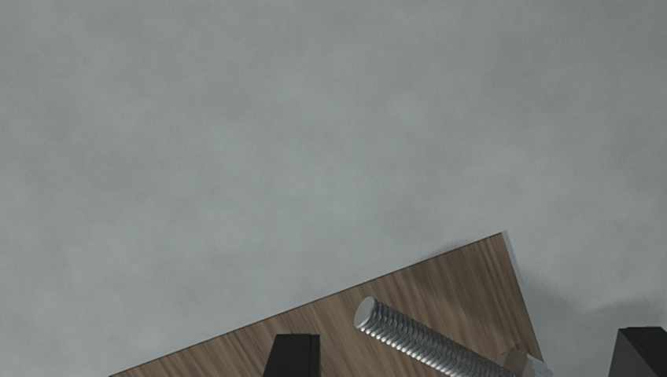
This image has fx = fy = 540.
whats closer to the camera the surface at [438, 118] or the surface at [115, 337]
surface at [438, 118]
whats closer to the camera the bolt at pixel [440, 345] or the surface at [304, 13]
surface at [304, 13]
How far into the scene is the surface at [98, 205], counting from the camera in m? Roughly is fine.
0.30
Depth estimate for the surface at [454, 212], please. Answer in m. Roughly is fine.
0.31
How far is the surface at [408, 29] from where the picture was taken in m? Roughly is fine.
0.27
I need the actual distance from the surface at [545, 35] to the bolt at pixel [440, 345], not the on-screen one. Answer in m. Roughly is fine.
0.18
